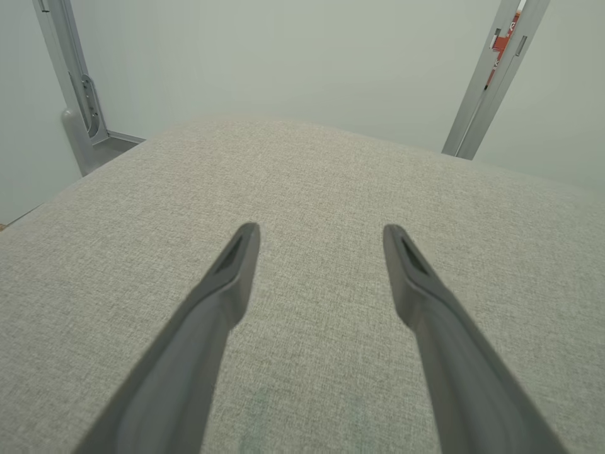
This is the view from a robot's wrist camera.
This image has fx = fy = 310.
Report the depth value at the surface at column 464, row 19. [m] No need to be exact.
Answer: 0.54m
Tell me the distance from the viewpoint to the surface at column 461, row 381. [m] No need to be exact.
Answer: 0.06m
quick q: the surface at column 386, row 360 under 0.25m from the cam?
Answer: yes
